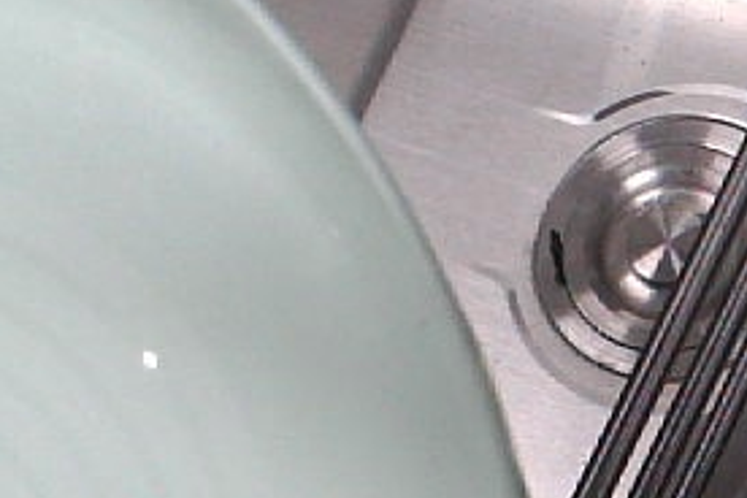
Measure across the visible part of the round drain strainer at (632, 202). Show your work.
Real size ≈ 9.5 cm
Edges: (566, 336), (677, 114)
Apparent size = √((677 − 566)² + (336 − 114)²) = 248 px
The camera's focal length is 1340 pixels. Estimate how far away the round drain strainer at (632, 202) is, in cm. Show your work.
Distance from the camera = focal length × real size ÷ apparent size = 1340 × 9.5 ÷ 248 = 51.3 cm
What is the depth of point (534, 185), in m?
0.52
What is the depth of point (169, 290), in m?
0.17
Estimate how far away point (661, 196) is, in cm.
50.1
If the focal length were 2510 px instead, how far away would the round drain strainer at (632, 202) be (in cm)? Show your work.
Distance from the camera = focal length × real size ÷ apparent size = 2510 × 9.5 ÷ 248 = 96.1 cm
